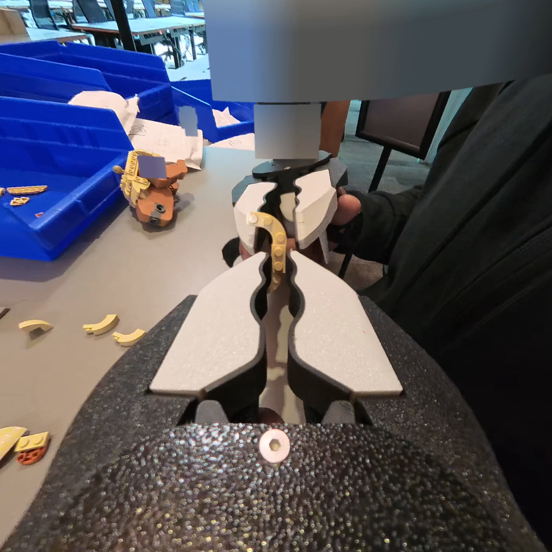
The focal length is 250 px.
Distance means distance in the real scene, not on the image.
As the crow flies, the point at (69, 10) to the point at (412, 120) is 651.7 cm.
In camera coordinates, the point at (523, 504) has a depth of 12.6 cm.
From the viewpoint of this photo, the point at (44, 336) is 22.4 cm away.
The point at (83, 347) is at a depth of 21.9 cm.
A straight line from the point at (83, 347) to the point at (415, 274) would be 30.2 cm long.
